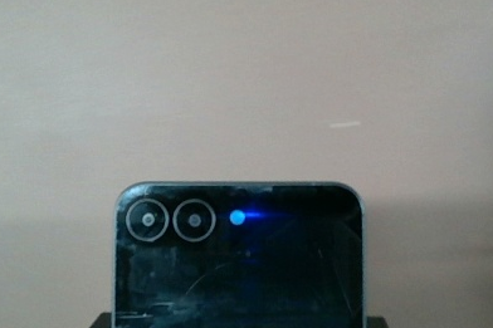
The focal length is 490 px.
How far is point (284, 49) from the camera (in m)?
0.32
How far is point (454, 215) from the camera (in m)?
0.33
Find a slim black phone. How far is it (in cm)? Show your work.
Location: (240, 319)
Edges: (113, 319), (365, 319)
Apparent span = 365 - 113 = 252 px
Physical span ≈ 7.6 cm
Depth = focal length · physical span / apparent span = 490 · 7.6 / 252 = 14.8 cm
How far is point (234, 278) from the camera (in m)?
0.15
